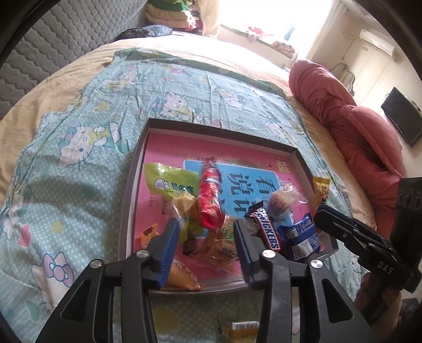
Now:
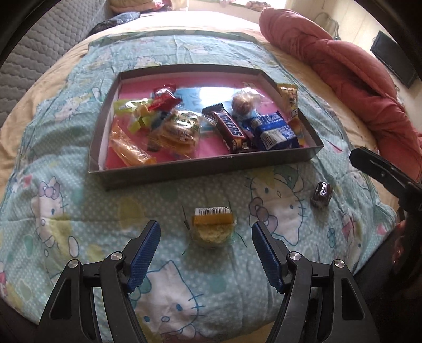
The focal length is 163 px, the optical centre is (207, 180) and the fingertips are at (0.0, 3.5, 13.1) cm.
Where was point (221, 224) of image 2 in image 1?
[252, 334]
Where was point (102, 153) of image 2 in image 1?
[128, 247]
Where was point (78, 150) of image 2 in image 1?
[91, 221]
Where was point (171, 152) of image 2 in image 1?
[218, 270]
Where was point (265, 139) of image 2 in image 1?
[296, 251]
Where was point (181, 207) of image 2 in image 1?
[215, 316]
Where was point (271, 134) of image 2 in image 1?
[302, 247]
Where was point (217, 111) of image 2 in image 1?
[258, 213]
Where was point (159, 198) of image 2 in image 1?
[196, 309]
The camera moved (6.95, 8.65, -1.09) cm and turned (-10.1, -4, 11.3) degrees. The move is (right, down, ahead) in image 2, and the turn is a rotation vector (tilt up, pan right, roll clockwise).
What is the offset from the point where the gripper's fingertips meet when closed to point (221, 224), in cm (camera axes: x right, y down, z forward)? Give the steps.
In image 1: (252, 334)
Lens distortion: too large to triangulate
Estimated depth ≈ 13.6 cm
Right of the camera = (x - centre x) * depth / focal length = (221 - 207) * 13.6 / 163 = 1.2 cm
Down from the camera = (y - centre y) * depth / focal length = (224 - 180) * 13.6 / 163 = 3.7 cm
Offset = (right, down, depth) - fingertips = (1.2, 3.7, 13.6) - (0.0, 3.5, 13.1) = (1.2, 0.2, 0.5) cm
Is that point where the fingertips would close? yes
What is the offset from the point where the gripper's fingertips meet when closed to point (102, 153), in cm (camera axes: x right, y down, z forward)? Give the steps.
In image 1: (128, 247)
Lens distortion: too large to triangulate
Estimated depth ≈ 16.3 cm
Right of the camera ≈ -12.5 cm
Down from the camera ≈ -3.3 cm
Offset = (right, down, depth) - fingertips = (-12.5, -3.3, 16.3) - (0.0, 3.5, 13.1) = (-12.5, -6.8, 3.2) cm
Is that point where the fingertips would close? no
